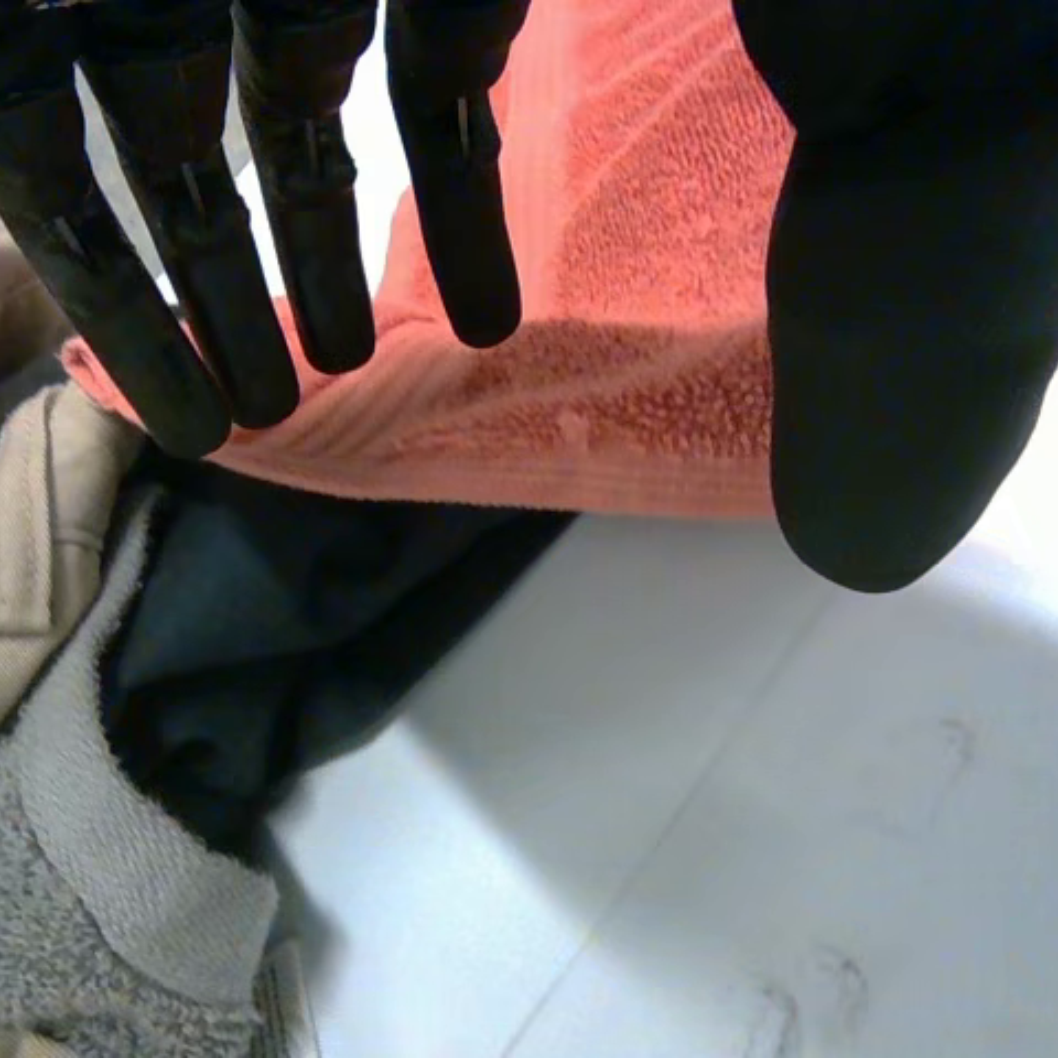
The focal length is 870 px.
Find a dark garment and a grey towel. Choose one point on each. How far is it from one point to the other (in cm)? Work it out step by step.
Dark garment: pixel (296, 611), depth ≈ 17.1 cm
Grey towel: pixel (56, 909), depth ≈ 13.3 cm
Difference in the image plane ≈ 5.3 cm
Depth difference = 17.1 - 13.3 = 3.8 cm
Total distance = sqrt(difference in the image plane^2 + depth difference^2) = sqrt(5.3^2 + 3.8^2) = 6.5 cm
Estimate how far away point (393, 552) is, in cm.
17.6
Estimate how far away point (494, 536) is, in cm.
18.7
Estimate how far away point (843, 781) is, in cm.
12.1
